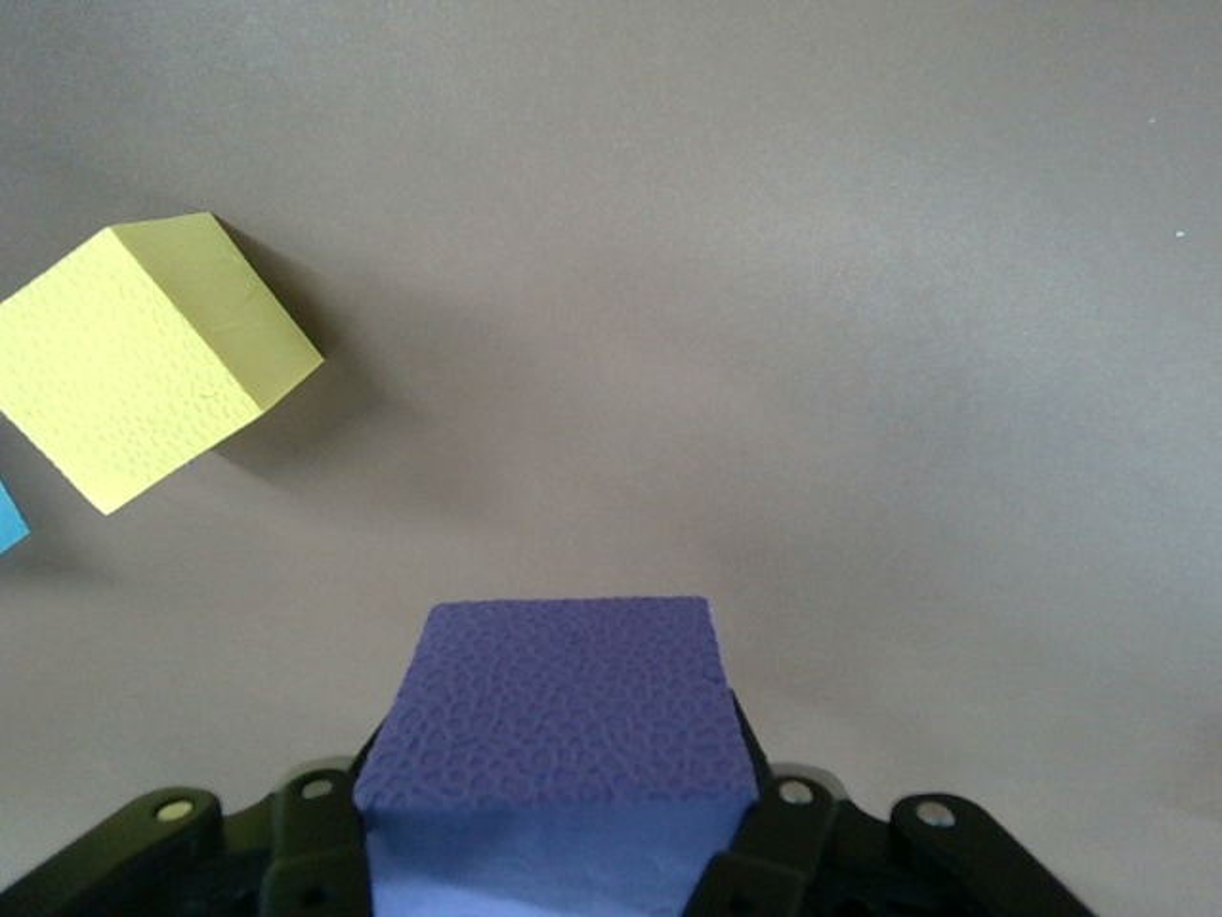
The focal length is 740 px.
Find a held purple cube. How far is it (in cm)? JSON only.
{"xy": [554, 717], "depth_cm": 11.9}
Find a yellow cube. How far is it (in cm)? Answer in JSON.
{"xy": [153, 363], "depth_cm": 20.1}
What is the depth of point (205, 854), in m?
0.105
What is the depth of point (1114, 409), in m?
0.294
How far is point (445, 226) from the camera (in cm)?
25.1
